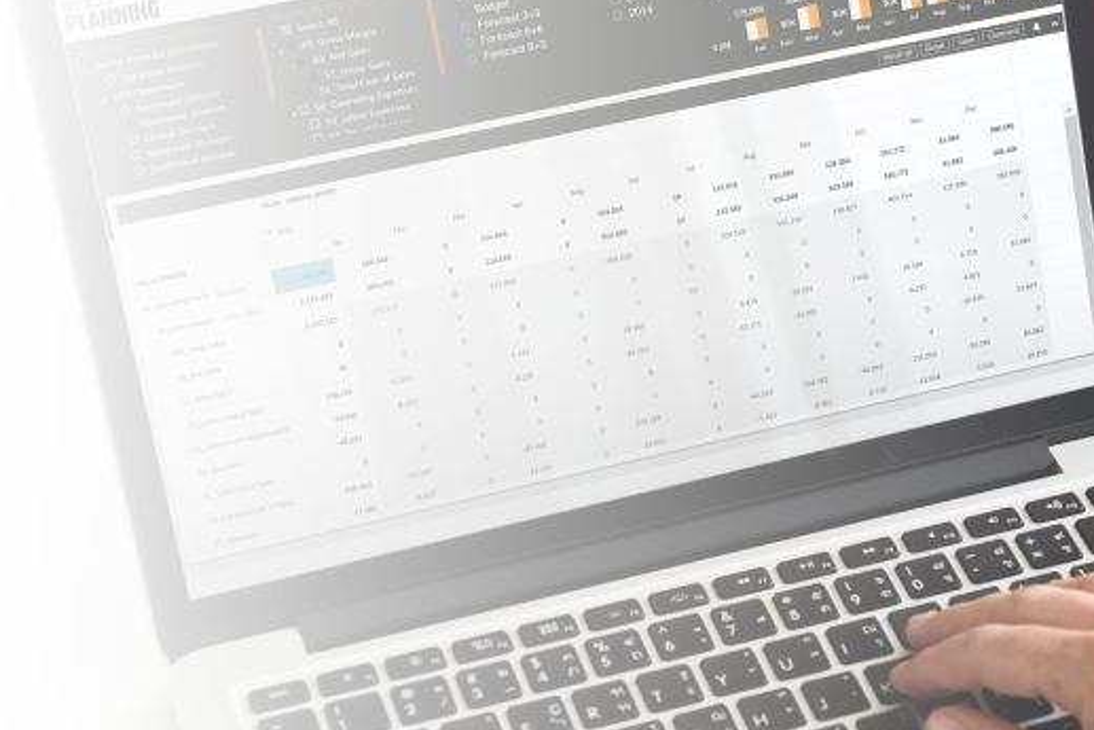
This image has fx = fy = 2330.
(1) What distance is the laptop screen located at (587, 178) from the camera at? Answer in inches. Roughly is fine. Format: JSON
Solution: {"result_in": 27}
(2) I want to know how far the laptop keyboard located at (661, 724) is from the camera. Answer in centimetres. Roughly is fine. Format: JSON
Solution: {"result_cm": 66}
